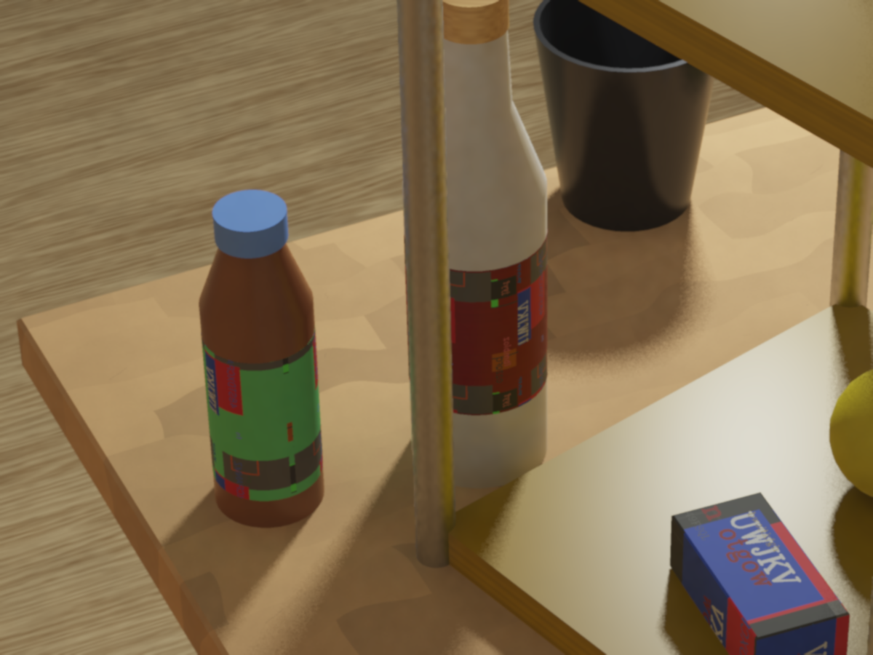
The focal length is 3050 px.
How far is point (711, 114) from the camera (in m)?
2.699
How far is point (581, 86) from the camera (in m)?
1.419
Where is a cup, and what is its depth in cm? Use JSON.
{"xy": [619, 118], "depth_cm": 142.5}
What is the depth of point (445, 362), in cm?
121.8
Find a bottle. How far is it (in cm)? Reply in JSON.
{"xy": [260, 367], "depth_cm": 125.1}
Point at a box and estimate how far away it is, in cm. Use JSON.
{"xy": [756, 581], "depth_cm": 119.8}
